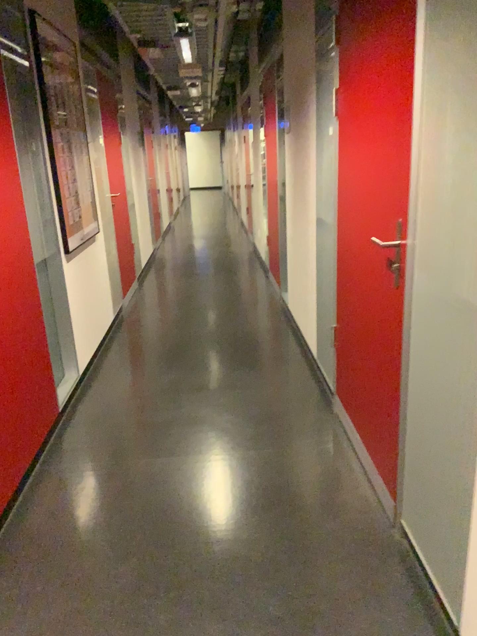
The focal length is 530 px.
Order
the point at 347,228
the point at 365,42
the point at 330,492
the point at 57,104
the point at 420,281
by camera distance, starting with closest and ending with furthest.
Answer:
the point at 420,281
the point at 365,42
the point at 330,492
the point at 347,228
the point at 57,104

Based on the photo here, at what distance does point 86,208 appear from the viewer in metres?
3.80

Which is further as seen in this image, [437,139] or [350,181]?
[350,181]

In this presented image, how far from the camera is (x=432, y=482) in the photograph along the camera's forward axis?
1.55 metres

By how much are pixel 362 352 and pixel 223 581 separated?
104 cm

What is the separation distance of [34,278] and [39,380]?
0.63 meters

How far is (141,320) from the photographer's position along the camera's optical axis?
15.4 feet

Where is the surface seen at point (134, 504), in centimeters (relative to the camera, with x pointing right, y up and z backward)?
(-43, -80, -219)

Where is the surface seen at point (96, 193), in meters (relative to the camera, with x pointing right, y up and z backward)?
(-1.10, 0.92, -4.12)

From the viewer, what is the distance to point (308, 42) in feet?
10.5

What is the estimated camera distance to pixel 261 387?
3213mm

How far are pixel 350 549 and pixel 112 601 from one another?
2.72 ft

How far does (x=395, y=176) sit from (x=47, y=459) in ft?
6.65

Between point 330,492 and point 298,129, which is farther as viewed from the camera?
point 298,129

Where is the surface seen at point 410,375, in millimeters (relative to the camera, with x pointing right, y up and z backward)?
(548, -204, -1676)

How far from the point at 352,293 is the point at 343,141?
67 centimetres

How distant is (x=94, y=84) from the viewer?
4344 millimetres

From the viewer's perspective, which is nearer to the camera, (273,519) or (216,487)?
(273,519)

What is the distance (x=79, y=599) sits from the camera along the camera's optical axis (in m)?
1.72

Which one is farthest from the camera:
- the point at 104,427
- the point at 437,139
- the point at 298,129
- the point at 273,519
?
the point at 298,129

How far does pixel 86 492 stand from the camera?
2.28 meters

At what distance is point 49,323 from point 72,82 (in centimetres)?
154

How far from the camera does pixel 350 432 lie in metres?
2.45
